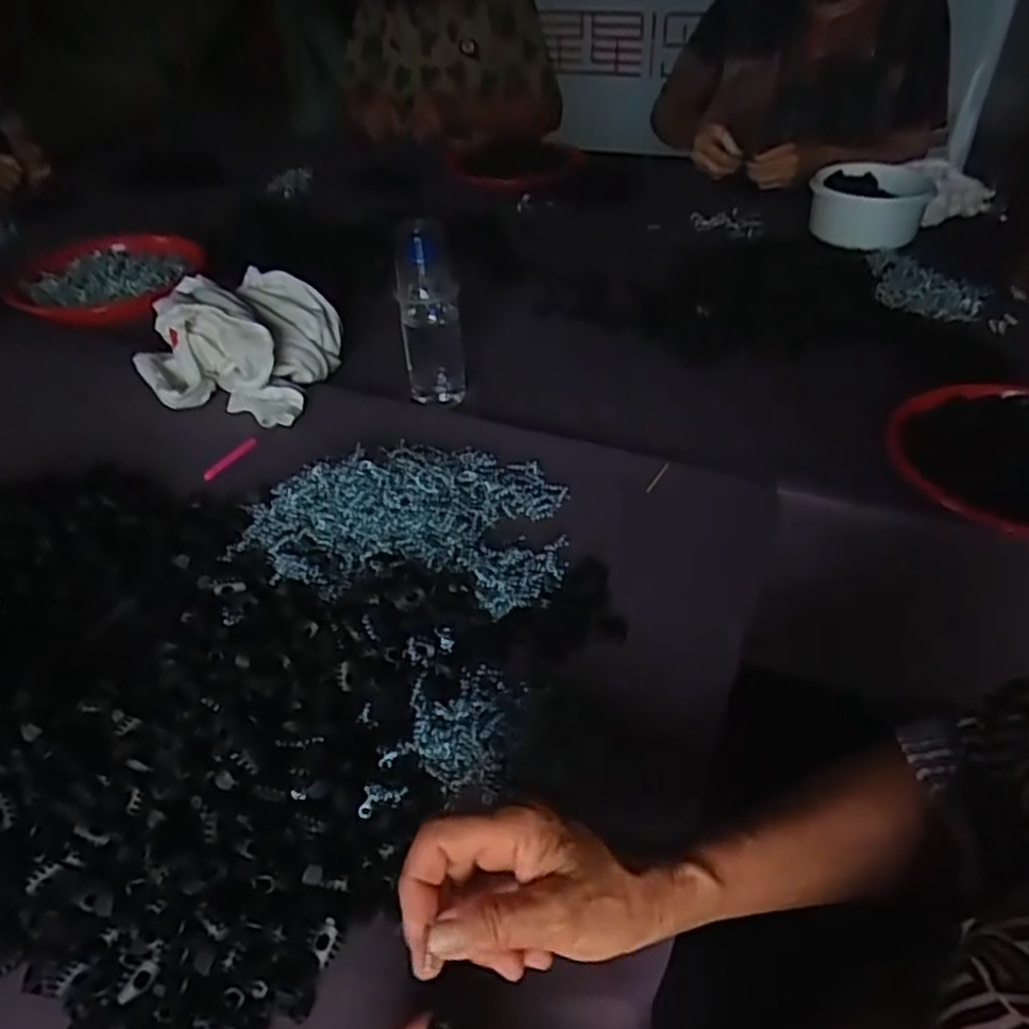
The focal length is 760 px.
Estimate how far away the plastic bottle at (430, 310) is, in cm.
76.1
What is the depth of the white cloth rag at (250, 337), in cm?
80.1
